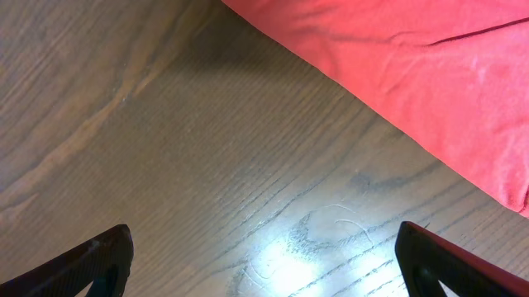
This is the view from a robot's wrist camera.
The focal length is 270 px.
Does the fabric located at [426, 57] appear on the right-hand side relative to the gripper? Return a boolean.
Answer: true
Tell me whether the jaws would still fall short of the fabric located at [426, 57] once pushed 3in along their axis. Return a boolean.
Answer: true
